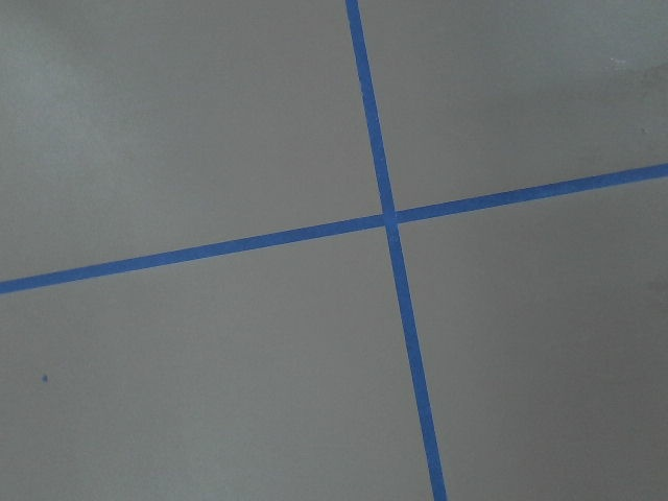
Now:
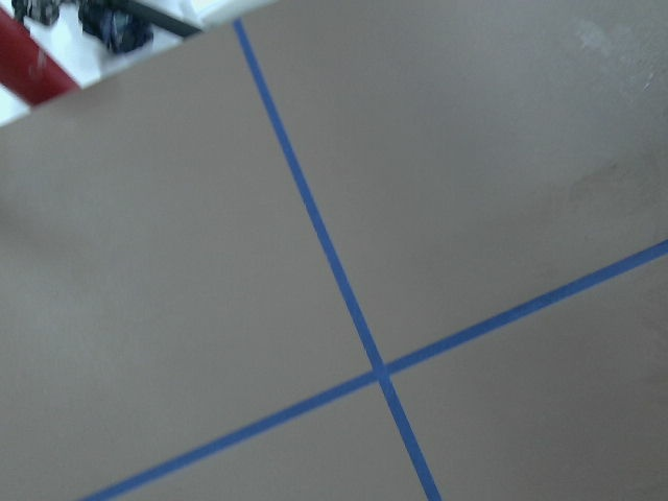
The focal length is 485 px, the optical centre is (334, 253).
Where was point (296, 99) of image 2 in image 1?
out of view
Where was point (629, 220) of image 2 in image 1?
out of view
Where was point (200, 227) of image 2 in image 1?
out of view
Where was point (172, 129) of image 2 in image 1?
out of view
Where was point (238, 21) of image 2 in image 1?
out of view
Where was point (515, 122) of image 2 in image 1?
out of view
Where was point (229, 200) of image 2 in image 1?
out of view
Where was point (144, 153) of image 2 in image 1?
out of view
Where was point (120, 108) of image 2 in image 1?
out of view
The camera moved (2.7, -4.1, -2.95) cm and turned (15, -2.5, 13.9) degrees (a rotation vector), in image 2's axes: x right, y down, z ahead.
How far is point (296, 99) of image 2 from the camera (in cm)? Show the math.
Same point in image 1: out of view, so can't triangulate
Depth by eye: about 53.6 cm
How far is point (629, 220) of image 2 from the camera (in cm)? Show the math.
Same point in image 1: out of view, so can't triangulate
Depth by eye: about 42.9 cm
